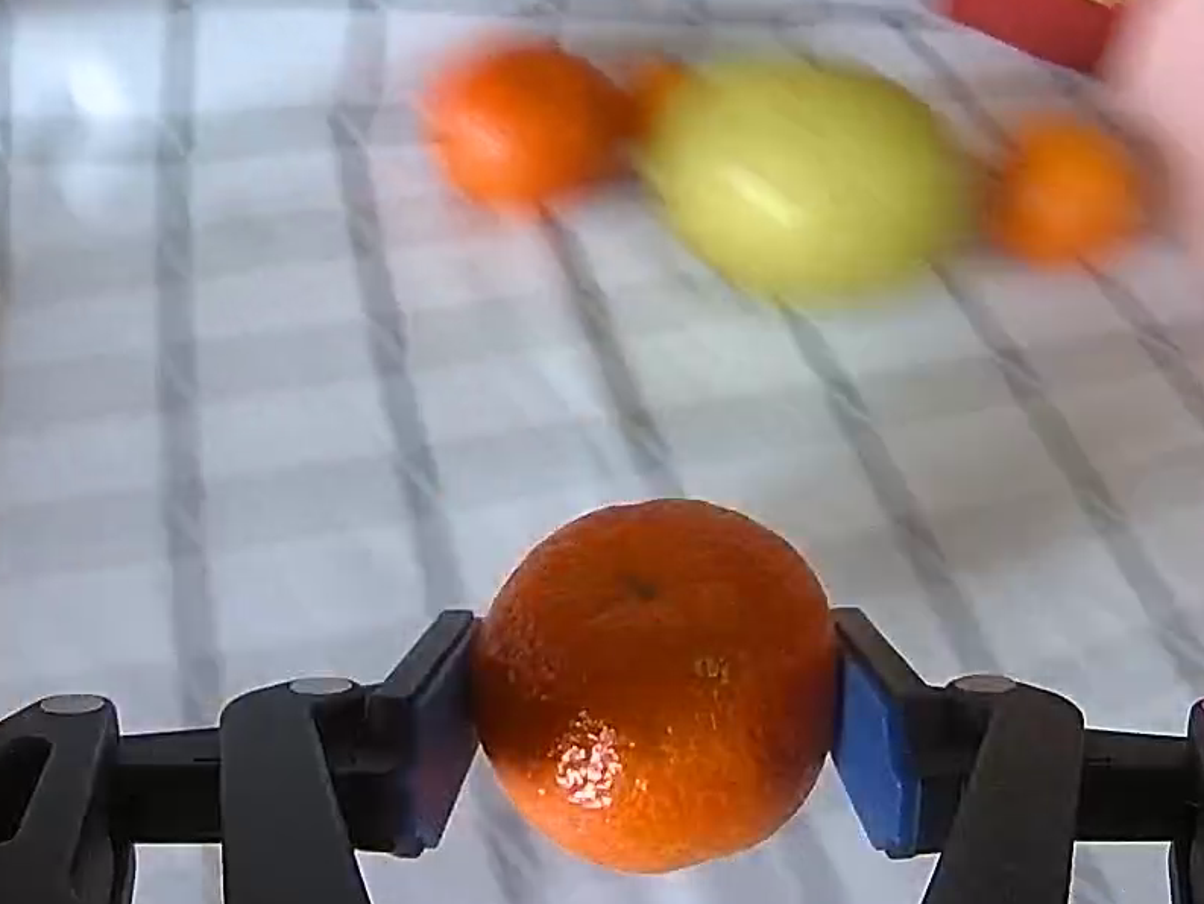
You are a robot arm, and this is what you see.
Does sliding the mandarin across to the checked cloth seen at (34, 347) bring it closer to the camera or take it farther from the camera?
farther

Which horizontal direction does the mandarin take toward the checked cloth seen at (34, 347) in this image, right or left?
left

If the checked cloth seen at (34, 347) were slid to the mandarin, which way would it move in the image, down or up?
down

